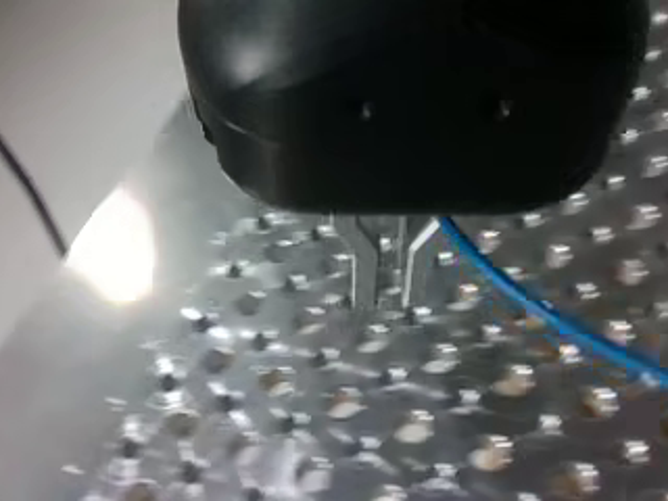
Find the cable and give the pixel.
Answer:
(581,339)

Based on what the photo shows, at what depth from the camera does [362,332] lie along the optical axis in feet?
0.595

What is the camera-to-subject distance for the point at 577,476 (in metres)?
0.148

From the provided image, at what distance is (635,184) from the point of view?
0.192 m

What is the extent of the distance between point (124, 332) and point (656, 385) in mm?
151

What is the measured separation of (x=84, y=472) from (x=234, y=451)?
0.139ft

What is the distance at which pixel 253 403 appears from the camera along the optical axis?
6.88 inches

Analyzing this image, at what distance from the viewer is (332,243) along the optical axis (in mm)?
202

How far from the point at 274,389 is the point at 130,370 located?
0.150ft

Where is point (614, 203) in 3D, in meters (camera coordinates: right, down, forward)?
(0.084, -0.014, 0.190)

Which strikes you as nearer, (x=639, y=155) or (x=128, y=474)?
(x=128, y=474)

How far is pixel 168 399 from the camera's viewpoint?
0.181 m

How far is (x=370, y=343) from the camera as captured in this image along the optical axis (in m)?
0.179

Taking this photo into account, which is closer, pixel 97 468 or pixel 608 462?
pixel 608 462

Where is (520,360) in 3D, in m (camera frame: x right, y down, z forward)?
(0.050, 0.029, 0.167)

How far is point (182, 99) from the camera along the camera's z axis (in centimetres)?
25.8

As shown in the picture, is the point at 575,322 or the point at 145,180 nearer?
the point at 575,322

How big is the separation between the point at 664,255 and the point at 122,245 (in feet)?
0.557
